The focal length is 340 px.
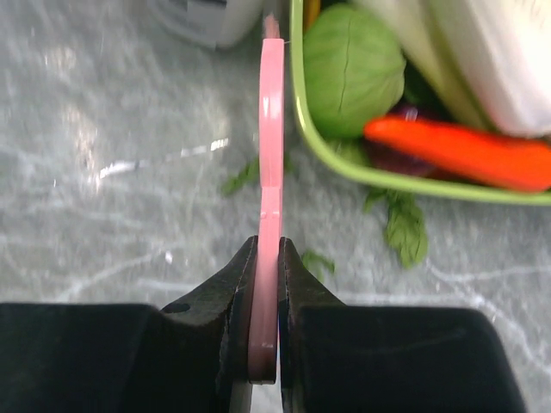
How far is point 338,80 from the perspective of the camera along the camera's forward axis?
24.6 centimetres

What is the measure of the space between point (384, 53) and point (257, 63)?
0.124 meters

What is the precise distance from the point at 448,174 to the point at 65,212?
325mm

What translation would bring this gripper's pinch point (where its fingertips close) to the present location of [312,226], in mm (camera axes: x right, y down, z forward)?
(35, 3, 179)

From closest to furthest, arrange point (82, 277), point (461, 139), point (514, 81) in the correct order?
point (514, 81)
point (461, 139)
point (82, 277)

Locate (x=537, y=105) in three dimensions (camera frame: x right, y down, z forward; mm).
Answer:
(161, -63, 211)

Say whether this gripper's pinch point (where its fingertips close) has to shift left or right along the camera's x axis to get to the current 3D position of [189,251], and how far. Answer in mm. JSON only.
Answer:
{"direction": "left", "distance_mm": 76}

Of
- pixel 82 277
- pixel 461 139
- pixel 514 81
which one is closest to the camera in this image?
pixel 514 81

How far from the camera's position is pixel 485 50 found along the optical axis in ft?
0.706

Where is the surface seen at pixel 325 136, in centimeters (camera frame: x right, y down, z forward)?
(3.8, -5.9, 29.3)

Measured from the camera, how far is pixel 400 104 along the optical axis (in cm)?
28.7

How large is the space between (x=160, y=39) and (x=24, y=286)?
236mm

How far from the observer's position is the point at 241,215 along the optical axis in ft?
1.023

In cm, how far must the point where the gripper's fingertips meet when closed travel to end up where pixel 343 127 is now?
15.7

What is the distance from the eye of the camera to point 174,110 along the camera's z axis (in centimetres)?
29.9

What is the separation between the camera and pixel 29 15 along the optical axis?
273mm

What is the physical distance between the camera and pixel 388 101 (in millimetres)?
268

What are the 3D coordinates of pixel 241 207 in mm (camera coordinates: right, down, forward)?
(-37, 3, 312)

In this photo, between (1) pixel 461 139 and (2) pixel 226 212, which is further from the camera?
(2) pixel 226 212

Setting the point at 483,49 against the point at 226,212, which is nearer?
the point at 483,49

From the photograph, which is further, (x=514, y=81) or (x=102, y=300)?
(x=102, y=300)

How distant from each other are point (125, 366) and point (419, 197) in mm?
366

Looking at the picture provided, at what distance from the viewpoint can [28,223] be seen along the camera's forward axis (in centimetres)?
27.1

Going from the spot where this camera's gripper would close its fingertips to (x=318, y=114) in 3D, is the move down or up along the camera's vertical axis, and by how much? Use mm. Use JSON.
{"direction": "up", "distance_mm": 89}

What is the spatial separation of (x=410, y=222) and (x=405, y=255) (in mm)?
34

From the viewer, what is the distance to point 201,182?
304 mm

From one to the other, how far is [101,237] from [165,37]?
7.23 inches
